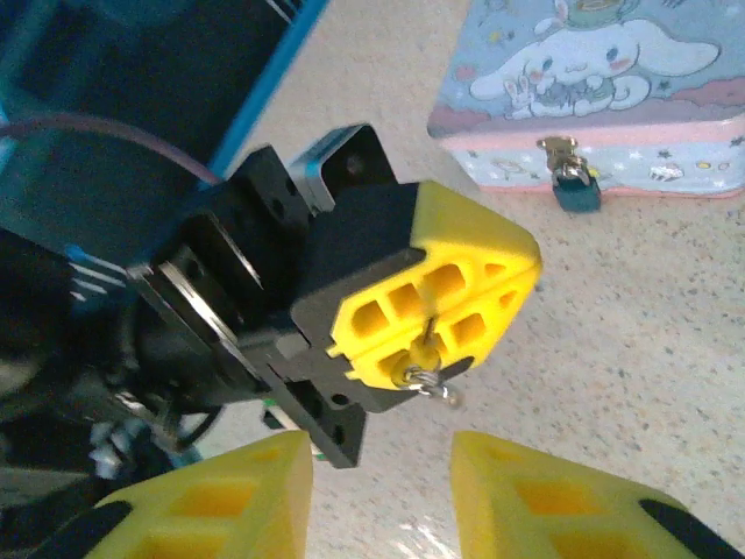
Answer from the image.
[INFO] claw tip to the key at (421, 361) distance: 0.044 meters
[INFO] claw tip to the pale tin box at (594, 87) distance: 0.231 meters
[INFO] claw tip to the tiny dark padlock at (574, 186) distance: 0.241 meters
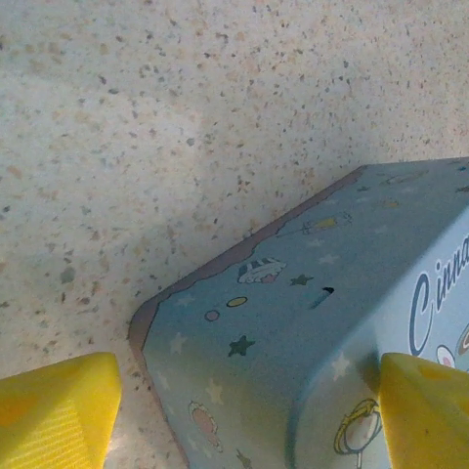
[INFO] claw tip to the tin box at (319, 322) distance: 0.022 meters
